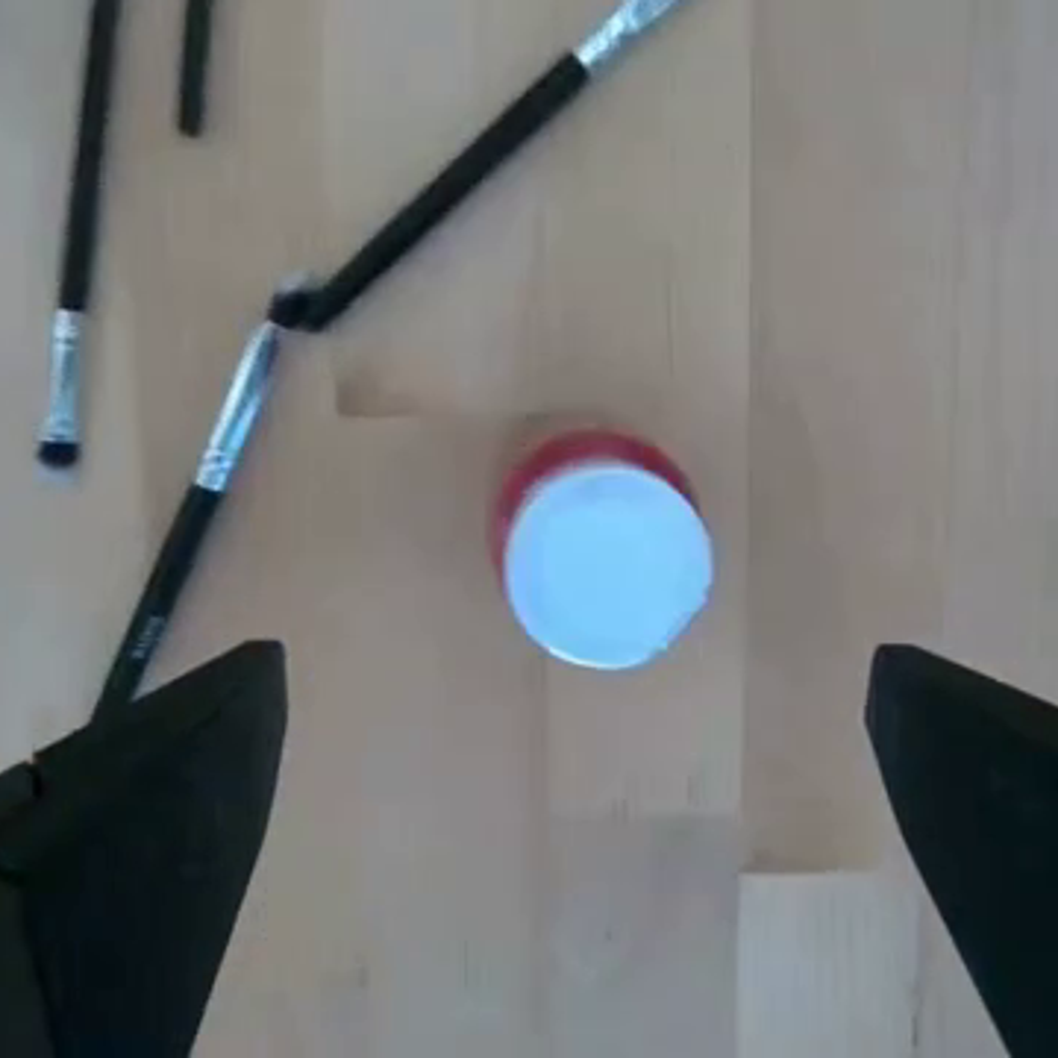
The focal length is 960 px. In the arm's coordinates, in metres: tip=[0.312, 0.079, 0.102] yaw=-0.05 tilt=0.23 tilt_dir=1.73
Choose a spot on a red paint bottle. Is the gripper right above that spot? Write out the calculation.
Red paint bottle: pixel (598, 553)
Where the gripper would land: (585, 646)
Offset right in the image ~ 0.001 m
Offset up in the image ~ 0.013 m
Image right, in the arm's axes = (cos(yaw), sin(yaw)) = (cos(-0.05), sin(-0.05)) = (0.999, -0.050)
Image up, in the arm's axes = (-sin(yaw), cos(yaw)) = (0.050, 0.999)
Move = offset right * image right + offset up * image up = 0.001 * (0.999, -0.050) + 0.013 * (0.050, 0.999) = (0.002, 0.013) m
Goal = tip + move = (0.312, 0.079) + (0.002, 0.013) = (0.314, 0.092) m
Length of the move = sqrt(0.002**2 + 0.013**2) = 0.013 m
Lined up (within 0.02 m)? 0.013 < 0.02, so yes
